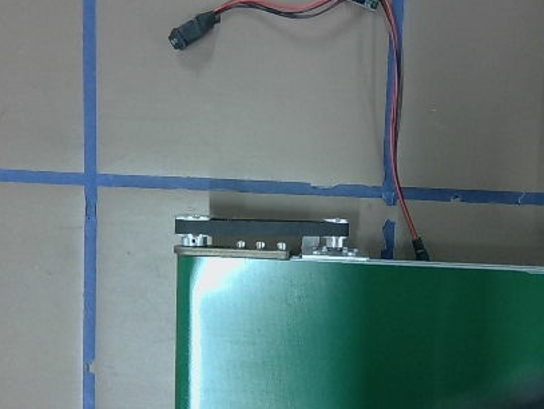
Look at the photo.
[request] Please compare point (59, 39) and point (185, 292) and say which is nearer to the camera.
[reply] point (185, 292)
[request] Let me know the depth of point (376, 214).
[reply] about 0.49 metres
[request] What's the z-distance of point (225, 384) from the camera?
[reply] about 0.44 metres
